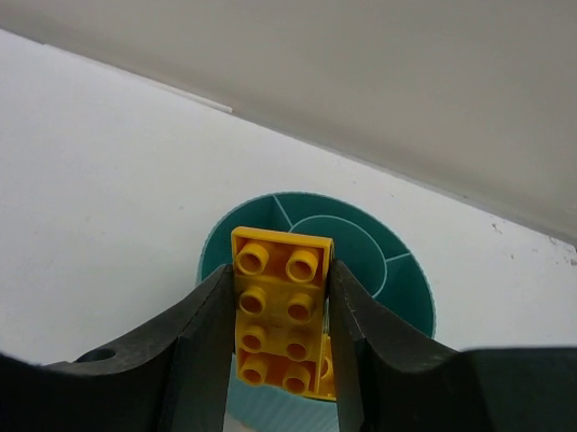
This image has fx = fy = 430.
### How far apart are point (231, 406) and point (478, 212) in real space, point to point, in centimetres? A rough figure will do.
38 cm

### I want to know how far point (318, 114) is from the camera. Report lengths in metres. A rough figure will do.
0.53 m

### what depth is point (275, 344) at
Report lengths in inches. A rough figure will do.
6 in

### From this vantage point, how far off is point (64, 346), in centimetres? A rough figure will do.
29 cm

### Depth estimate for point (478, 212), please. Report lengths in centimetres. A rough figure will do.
51 cm

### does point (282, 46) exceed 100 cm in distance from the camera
no

